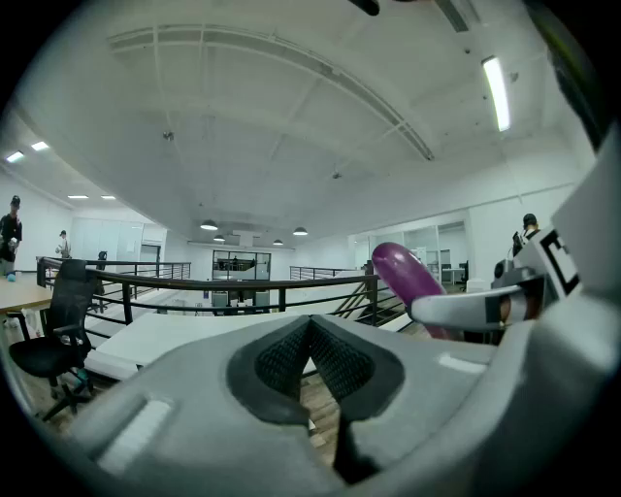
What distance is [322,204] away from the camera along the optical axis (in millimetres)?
5956

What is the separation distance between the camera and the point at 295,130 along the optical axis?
7.730 feet

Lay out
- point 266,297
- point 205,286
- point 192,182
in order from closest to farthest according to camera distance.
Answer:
1. point 205,286
2. point 192,182
3. point 266,297

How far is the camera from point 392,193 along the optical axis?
3902 mm

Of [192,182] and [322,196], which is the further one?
[322,196]

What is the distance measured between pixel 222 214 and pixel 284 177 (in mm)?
3695

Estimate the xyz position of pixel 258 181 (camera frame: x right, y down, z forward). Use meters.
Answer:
(-1.612, -2.064, 4.177)

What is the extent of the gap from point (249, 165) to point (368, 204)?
3.843m

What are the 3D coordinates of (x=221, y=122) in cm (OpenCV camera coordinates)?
(-169.8, -238.7, 203.0)

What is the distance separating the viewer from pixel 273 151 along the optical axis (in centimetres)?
303.4

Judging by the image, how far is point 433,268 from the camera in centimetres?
431.3

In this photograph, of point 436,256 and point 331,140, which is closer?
point 331,140

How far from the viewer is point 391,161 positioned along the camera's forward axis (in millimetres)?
3199

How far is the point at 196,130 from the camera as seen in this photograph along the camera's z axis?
2.003 meters

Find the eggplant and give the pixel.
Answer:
[412, 281]

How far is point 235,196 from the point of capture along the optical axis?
189.26 inches

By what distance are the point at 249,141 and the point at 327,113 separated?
1751 millimetres

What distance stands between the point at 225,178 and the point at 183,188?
165.5 cm
